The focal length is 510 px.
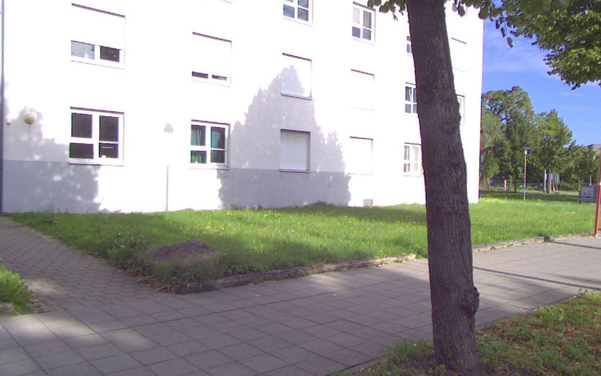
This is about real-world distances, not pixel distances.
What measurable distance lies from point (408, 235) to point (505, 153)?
53826mm

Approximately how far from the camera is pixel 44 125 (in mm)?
13099

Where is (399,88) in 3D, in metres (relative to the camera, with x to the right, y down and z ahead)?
(4.46, -4.31, 23.33)

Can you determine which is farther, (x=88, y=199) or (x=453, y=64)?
(x=88, y=199)

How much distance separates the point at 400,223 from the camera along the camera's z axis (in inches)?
538

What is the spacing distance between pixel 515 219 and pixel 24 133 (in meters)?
14.5

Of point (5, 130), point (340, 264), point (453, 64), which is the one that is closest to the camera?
point (453, 64)

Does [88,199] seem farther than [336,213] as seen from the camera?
No

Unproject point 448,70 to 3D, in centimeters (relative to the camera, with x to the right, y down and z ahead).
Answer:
(101, -77, 353)

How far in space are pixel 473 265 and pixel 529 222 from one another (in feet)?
26.2

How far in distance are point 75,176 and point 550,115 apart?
6879 centimetres

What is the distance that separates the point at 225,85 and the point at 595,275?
481 inches

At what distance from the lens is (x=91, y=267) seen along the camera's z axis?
7.02 meters

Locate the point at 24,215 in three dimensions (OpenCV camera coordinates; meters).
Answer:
(-6.48, 0.62, 11.74)

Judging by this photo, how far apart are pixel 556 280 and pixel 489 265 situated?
47.0 inches

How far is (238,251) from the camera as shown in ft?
25.1

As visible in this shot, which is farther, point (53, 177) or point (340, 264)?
point (53, 177)

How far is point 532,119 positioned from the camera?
6083cm

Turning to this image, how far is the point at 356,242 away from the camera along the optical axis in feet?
31.6

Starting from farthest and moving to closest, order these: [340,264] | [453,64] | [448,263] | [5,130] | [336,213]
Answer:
[336,213], [5,130], [448,263], [340,264], [453,64]

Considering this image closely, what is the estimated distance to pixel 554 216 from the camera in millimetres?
17718

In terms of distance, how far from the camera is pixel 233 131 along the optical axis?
17230mm

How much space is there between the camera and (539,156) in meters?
58.7
